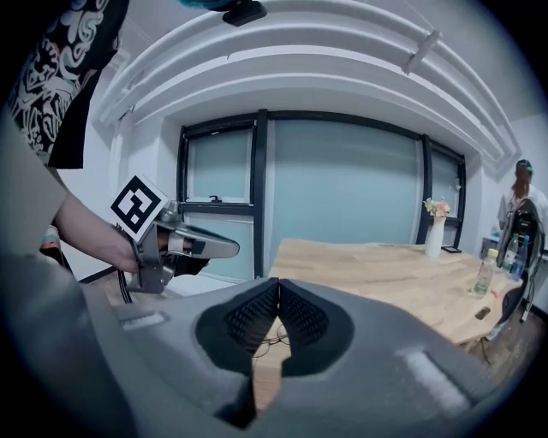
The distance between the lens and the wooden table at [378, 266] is 18.5 inches.
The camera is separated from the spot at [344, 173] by 42.0 inches.
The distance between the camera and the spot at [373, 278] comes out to 15.2 inches.
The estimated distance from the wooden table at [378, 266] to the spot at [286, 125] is 50.8 inches.
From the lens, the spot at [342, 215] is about 44.1 inches away.
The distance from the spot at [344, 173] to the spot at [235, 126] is 43.8 inches.
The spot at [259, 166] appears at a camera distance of 41.6 inches.
